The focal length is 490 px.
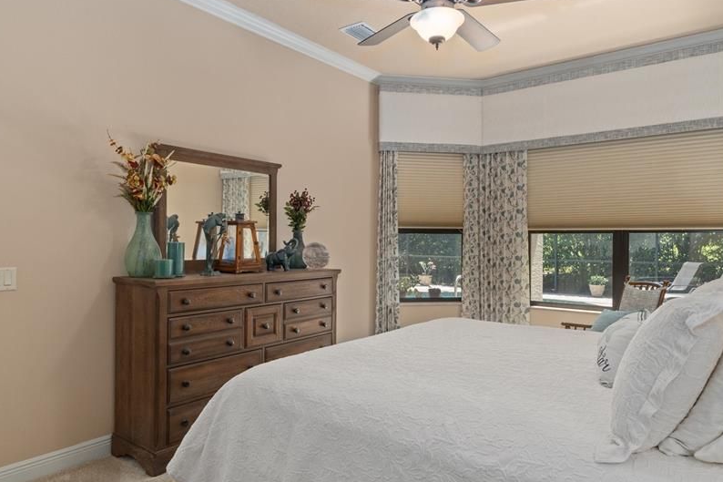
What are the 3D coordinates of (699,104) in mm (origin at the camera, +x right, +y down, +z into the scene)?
(2696, -1087, 3766)

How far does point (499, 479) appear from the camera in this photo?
1.24m

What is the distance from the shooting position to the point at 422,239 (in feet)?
17.0

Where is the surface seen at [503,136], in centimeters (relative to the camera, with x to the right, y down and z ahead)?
(143, -105, 488)

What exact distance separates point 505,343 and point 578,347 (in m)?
0.37

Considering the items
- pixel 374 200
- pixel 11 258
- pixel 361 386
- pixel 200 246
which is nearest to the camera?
pixel 361 386

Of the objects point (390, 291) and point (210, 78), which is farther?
point (390, 291)

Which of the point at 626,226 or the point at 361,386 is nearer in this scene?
the point at 361,386

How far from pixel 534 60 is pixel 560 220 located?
1.49m

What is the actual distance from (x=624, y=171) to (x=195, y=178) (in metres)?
3.56

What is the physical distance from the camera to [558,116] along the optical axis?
4524mm

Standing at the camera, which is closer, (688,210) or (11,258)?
(11,258)

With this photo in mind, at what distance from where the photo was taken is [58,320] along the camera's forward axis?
2.90 m

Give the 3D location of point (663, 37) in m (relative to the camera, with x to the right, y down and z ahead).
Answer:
(2.42, -1.62, 3.82)

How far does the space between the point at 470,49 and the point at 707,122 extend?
199 cm

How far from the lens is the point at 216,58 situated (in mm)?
3692

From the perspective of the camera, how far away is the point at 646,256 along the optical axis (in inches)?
166

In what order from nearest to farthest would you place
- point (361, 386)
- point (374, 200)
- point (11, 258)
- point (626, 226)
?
point (361, 386), point (11, 258), point (626, 226), point (374, 200)

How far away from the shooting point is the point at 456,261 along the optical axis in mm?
5172

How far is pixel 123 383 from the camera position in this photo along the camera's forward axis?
3.05 meters

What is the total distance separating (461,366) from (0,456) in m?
2.46

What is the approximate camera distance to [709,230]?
381cm

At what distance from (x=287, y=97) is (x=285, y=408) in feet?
10.1
